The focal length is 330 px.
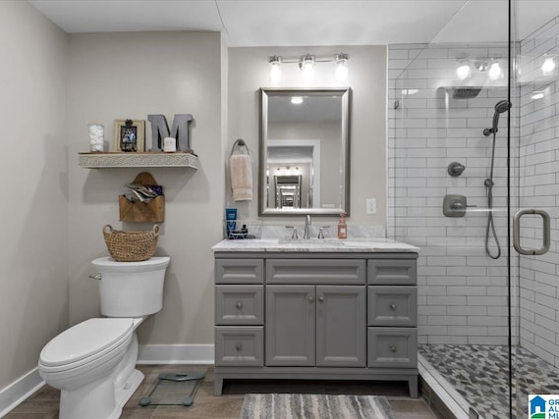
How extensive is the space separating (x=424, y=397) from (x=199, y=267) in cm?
166

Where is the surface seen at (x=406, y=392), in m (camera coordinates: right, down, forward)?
(0.77, 1.12, 2.02)

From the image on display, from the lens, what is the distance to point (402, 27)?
92.3 inches

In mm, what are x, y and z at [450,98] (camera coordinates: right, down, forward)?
(1024, -666, 1987)

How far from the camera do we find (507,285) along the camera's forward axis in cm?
164

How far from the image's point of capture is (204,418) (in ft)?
5.85

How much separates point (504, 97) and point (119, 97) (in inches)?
94.4

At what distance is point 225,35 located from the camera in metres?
2.44

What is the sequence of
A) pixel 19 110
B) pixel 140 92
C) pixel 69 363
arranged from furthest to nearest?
1. pixel 140 92
2. pixel 19 110
3. pixel 69 363

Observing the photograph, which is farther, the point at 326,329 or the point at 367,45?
the point at 367,45

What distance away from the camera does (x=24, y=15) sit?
201 cm

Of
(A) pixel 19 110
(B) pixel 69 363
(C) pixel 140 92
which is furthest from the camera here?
(C) pixel 140 92

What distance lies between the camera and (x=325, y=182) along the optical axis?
8.41 ft

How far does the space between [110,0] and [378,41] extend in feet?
6.11

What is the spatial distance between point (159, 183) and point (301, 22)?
1.50m

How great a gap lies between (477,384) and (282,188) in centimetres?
171

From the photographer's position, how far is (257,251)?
6.49ft

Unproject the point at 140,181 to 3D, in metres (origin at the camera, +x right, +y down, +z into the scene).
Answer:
(-1.00, -0.21, 2.37)

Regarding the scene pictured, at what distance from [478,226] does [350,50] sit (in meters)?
1.61

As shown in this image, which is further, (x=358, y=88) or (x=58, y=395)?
(x=358, y=88)

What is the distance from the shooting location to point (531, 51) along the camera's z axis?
1545 mm

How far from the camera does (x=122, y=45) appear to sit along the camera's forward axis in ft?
7.90

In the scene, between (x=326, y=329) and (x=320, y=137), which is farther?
(x=320, y=137)
